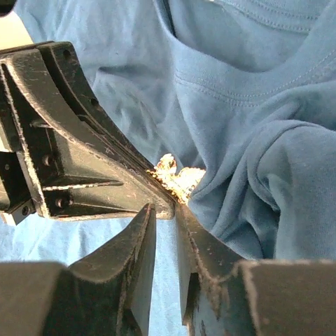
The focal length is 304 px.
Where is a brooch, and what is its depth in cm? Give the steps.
Position in the image: (176, 179)
Edge pixels: (155, 166), (194, 188)
Apparent size = √((194 − 155)² + (188 − 166)²) = 45 px
True size ≈ 2.7 cm
Distance from the camera = focal length × true size / apparent size = 304 × 2.7 / 45 = 18.2 cm
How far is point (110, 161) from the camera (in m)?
0.170
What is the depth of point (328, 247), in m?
0.123
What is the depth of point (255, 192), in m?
0.160
